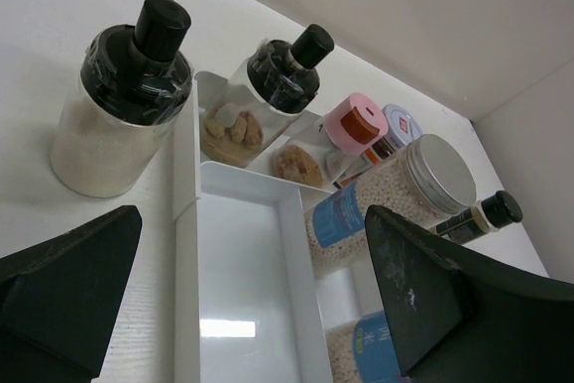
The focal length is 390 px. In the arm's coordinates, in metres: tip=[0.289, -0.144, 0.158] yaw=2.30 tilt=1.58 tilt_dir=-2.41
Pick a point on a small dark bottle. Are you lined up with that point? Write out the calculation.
Small dark bottle: pixel (494, 212)
Going straight down, the gripper lands at: (125, 322)
Offset right in the picture ≈ 0.354 m
Offset up in the picture ≈ 0.161 m
Picture right, in the arm's axes = (cos(yaw), sin(yaw)) = (cos(2.30), sin(2.30)) = (-0.666, 0.746)
Picture up, in the arm's axes = (-sin(yaw), cos(yaw)) = (-0.746, -0.666)
Move = offset right × picture right + offset up × picture up = 0.354 × (-0.666, 0.746) + 0.161 × (-0.746, -0.666) = (-0.356, 0.157) m
Target = tip + move = (0.289, -0.144) + (-0.356, 0.157) = (-0.067, 0.013) m
Length of the move = √((-0.356)² + 0.157²) = 0.389 m
Lined up (within 0.02 m)? 0.389 ≥ 0.02, so no
